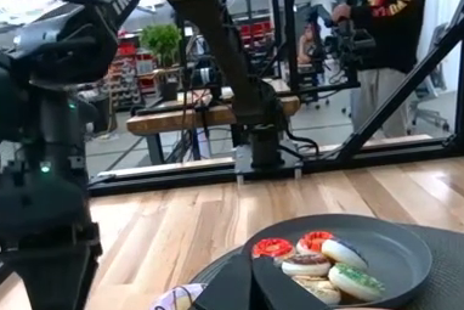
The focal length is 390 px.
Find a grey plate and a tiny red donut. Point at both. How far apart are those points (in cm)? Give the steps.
Grey plate: pixel (394, 252), depth ≈ 44.1 cm
Tiny red donut: pixel (276, 248), depth ≈ 44.9 cm
Gap across the image ≈ 13.2 cm
Depth gap = 44.9 − 44.1 = 0.8 cm
Straight-line distance = √(gap across the image² + depth gap²) = √(13.2² + 0.8²) = 13.2 cm
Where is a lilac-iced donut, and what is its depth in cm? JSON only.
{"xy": [173, 303], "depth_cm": 36.1}
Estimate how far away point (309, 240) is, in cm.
45.1
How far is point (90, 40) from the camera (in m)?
0.31
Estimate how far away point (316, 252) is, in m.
0.42
